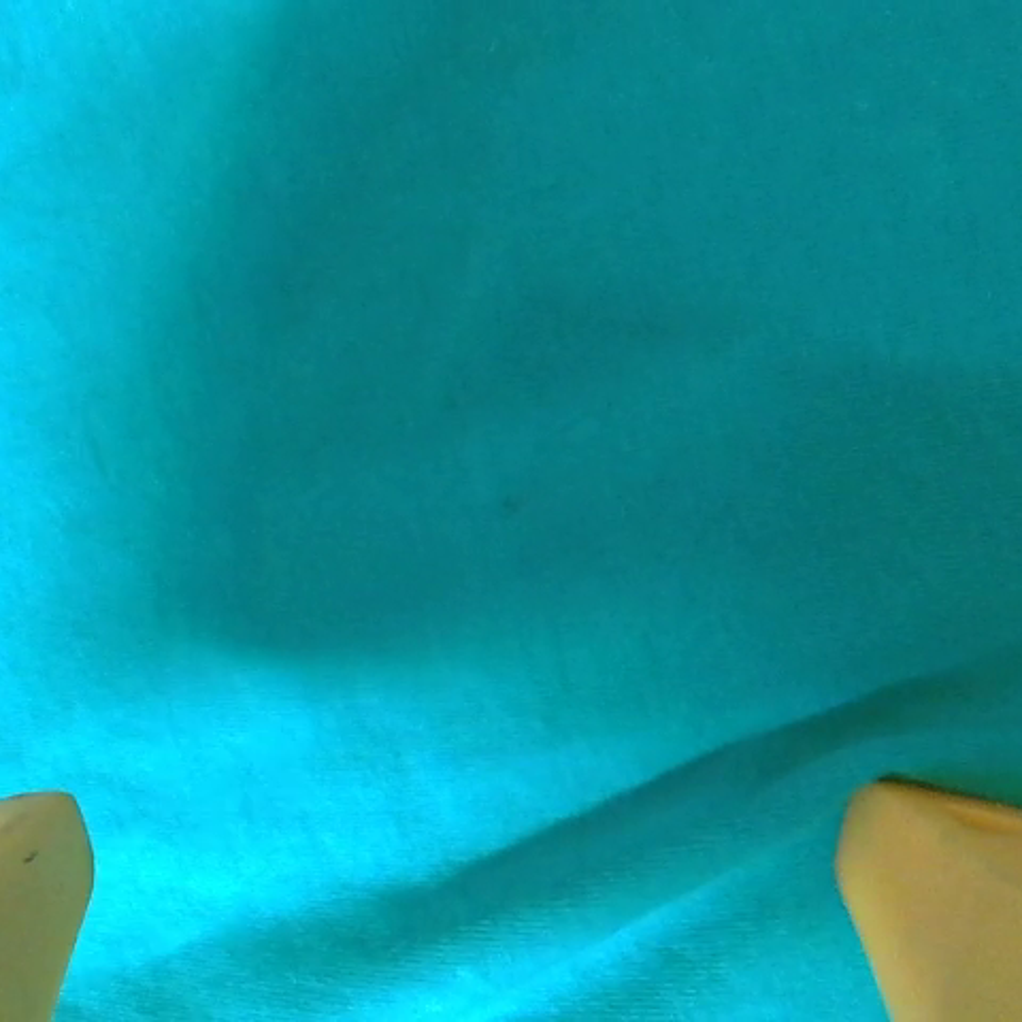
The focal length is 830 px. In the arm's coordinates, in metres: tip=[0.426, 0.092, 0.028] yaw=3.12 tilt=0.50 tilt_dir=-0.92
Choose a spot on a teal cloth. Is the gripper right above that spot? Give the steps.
Teal cloth: pixel (520, 639)
Where the gripper would land: (489, 798)
Gap right in the image ~ 0.005 m
Gap up in the image ~ 0.020 m
Image right, in the arm's axes = (cos(yaw), sin(yaw)) = (cos(3.12), sin(3.12)) = (-1.000, 0.022)
Image up, in the arm's axes = (-sin(yaw), cos(yaw)) = (-0.022, -1.000)
Move = gap right * image right + gap up * image up = 0.005 * (-1.000, 0.022) + 0.020 * (-0.022, -1.000) = (-0.005, -0.020) m
Goal = tip + move = (0.426, 0.092) + (-0.005, -0.020) = (0.421, 0.072) m
Distance to move = sqrt((-0.005)**2 + (-0.020)**2) = 0.021 m
Lined up (within 0.02 m)? 0.021 >= 0.02, so no
